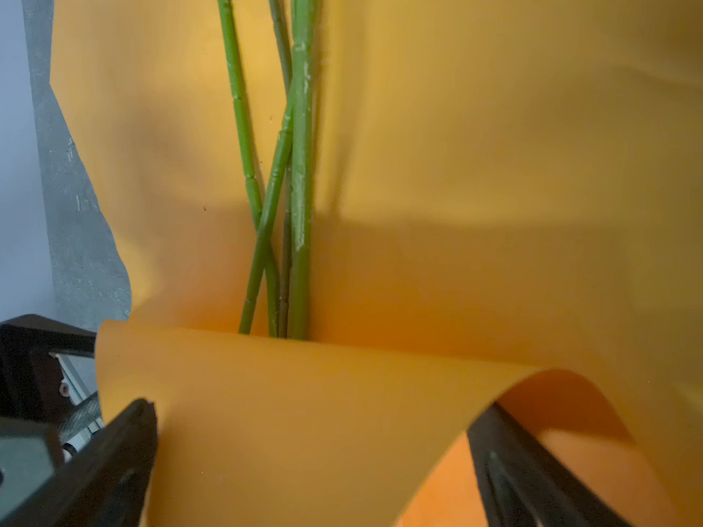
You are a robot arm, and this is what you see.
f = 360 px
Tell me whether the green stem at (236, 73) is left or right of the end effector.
Left.
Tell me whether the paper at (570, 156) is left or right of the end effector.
Right.
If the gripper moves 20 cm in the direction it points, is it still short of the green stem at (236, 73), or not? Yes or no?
No.
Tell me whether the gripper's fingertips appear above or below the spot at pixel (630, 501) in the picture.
Above.
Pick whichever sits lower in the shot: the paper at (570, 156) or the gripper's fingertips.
The gripper's fingertips.
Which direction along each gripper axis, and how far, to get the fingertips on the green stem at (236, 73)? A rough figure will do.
3 cm to the left, 7 cm up, 11 cm forward.
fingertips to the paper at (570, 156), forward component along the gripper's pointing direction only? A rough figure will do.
2 cm.
